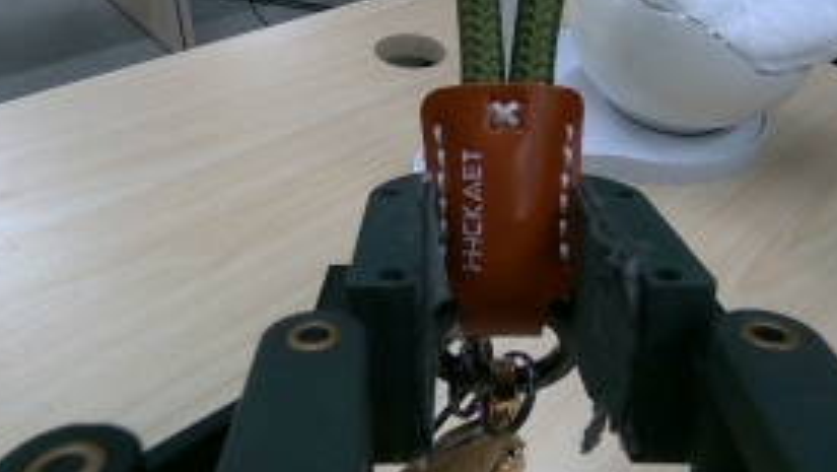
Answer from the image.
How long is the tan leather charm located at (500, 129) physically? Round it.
0.03 metres
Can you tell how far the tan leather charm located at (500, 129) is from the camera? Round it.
0.08 metres
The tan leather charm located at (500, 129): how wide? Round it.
0.02 metres
